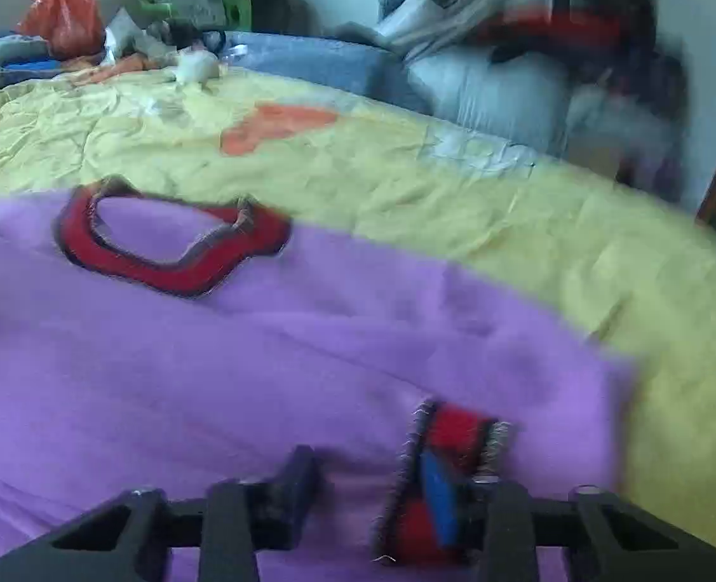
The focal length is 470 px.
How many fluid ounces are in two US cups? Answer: Two US cups hold 16 US fluid ounces.
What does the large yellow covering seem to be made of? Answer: It seems to be made of fabric.
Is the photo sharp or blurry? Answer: The photo is blurry, especially toward the right side.
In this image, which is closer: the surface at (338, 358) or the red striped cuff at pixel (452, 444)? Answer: the red striped cuff at pixel (452, 444)
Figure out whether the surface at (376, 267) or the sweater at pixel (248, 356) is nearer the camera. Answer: the sweater at pixel (248, 356)
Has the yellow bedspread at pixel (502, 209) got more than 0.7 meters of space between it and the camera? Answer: no
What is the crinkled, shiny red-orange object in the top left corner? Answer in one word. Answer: Bag
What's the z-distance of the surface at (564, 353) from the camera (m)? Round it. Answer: approximately 0.20 meters
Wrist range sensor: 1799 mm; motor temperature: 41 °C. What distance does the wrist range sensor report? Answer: The wrist range sensor reports 1799 mm.
